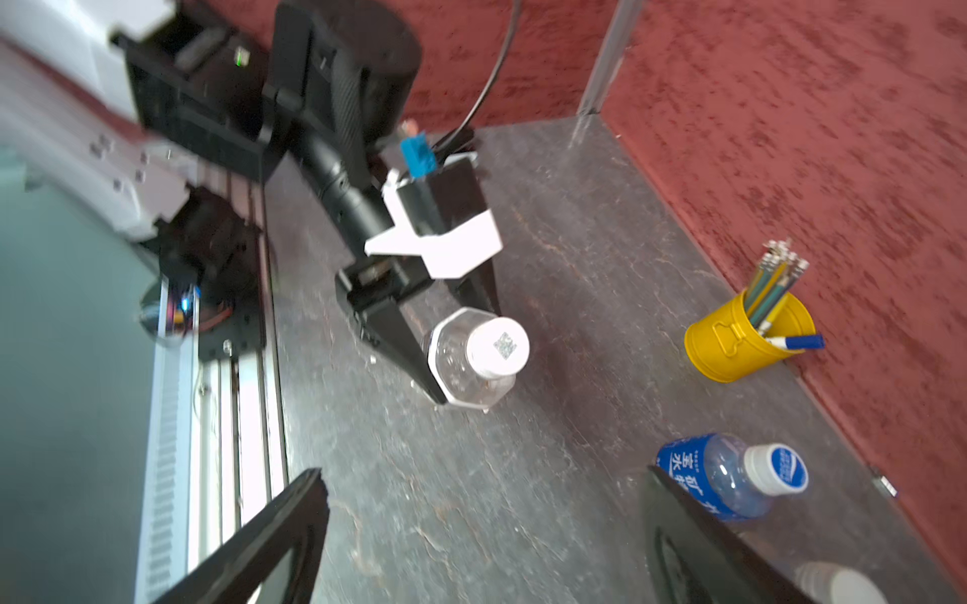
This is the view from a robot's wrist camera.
Were the photo printed and hung upside down on a wall, which of the small white cap seen at (827, 582) or the bottle seen at (733, 474) would be seen nearer the floor? Return JSON.
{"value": "the bottle"}
Which way, right or left, should a helper shove the bottle seen at (733, 474), as seen by the camera, so the gap between it and the gripper shrinks? Return JSON.
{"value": "left"}
